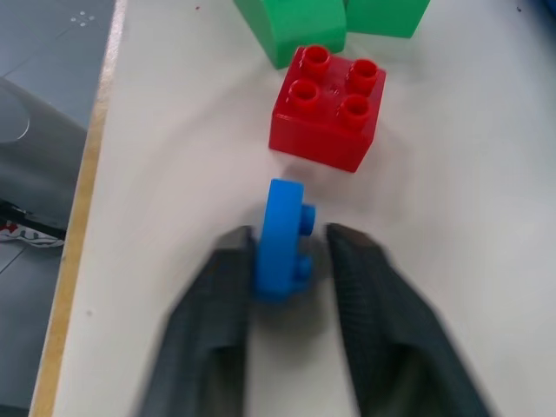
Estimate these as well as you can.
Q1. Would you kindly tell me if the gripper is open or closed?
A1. The gripper is partly open, with a gap between its two fingers.

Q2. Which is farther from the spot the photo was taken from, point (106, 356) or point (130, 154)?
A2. Point (130, 154).

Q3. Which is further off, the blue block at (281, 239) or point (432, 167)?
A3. Point (432, 167).

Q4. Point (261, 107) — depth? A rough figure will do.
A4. About 13 cm.

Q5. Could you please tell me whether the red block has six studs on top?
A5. Actually, the red block has four studs on top.

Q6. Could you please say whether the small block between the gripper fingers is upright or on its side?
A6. It is lying on its side, with its studs facing sideways.

